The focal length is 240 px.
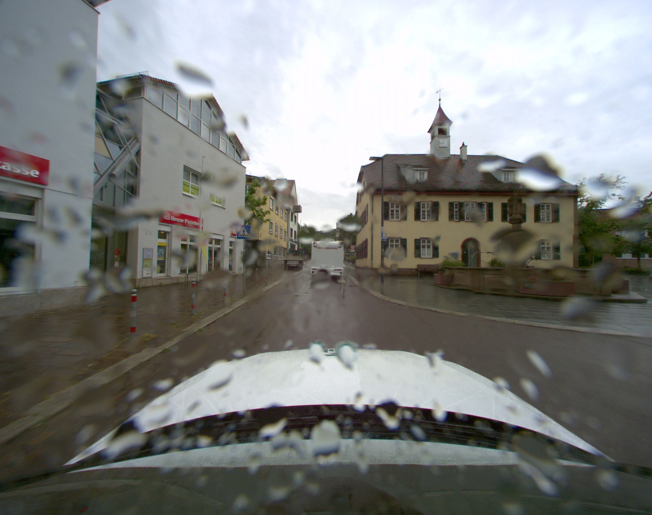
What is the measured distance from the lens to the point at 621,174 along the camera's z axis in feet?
81.5

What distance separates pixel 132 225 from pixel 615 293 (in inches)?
819

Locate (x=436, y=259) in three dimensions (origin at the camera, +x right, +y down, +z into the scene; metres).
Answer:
(8.60, 0.27, 19.90)

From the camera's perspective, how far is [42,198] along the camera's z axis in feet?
20.9

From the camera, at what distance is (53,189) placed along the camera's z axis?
255 inches

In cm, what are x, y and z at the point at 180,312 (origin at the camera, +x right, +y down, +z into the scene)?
(-378, 142, 614)

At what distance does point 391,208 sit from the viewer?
67.5 ft

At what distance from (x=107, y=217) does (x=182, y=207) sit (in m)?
3.48

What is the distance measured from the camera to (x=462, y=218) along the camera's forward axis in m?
20.3

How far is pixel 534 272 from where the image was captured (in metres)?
9.14

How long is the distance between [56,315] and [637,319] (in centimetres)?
1457

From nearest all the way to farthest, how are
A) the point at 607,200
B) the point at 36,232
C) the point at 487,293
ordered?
the point at 36,232 → the point at 487,293 → the point at 607,200

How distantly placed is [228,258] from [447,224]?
17566mm

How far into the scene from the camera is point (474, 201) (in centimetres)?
2044

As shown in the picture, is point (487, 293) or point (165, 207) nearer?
point (487, 293)

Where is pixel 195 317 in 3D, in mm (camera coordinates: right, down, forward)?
(-3448, 1556, 6247)

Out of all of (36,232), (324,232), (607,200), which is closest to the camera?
(36,232)

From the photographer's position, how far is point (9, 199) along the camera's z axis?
5.97 metres

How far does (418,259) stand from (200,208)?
53.4 feet

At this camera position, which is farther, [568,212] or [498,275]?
[568,212]

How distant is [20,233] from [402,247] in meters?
19.8

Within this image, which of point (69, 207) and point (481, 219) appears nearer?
point (69, 207)

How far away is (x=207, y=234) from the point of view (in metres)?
15.3
